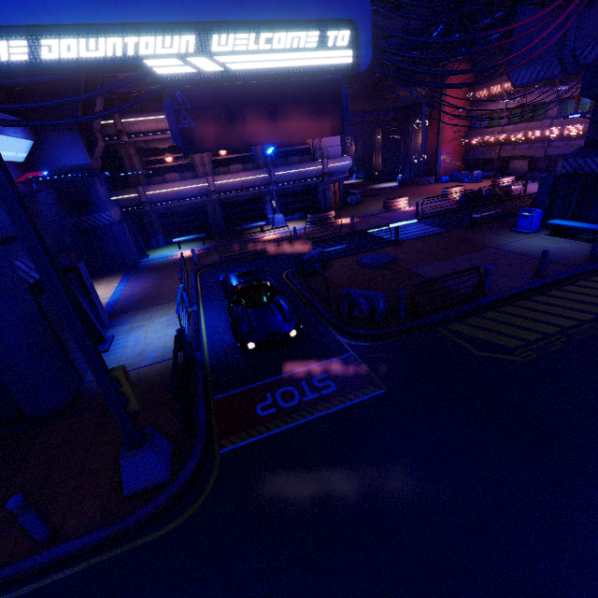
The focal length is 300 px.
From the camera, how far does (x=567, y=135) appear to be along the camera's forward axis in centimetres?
2708

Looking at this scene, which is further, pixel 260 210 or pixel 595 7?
pixel 260 210

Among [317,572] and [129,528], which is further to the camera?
[129,528]

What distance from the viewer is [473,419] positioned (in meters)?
6.47

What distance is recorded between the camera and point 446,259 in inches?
568

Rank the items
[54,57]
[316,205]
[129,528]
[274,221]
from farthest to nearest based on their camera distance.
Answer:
[316,205] > [274,221] > [129,528] > [54,57]

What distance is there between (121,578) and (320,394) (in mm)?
4888

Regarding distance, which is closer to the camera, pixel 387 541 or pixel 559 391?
pixel 387 541

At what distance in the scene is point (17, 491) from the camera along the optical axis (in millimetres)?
6039

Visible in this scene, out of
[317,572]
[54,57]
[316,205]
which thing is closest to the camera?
[54,57]

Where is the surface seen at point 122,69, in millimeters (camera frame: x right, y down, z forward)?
(-2219, -2890, 3768)

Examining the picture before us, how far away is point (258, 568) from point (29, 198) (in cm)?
2085

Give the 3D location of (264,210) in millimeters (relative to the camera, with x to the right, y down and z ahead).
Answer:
(-3044, -7881, 26688)

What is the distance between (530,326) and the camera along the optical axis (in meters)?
9.16

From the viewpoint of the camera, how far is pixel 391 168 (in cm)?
4569

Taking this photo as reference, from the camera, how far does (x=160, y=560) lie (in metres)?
4.83

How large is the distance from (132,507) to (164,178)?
23.2 metres

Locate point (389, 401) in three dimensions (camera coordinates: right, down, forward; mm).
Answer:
(2173, 2466, 7207)

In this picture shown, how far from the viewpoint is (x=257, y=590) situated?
14.2 feet

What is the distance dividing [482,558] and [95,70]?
841 cm

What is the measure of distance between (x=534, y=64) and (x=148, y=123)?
2361 cm

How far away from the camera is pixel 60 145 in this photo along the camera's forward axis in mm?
17062

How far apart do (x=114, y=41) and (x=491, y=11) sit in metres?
24.6
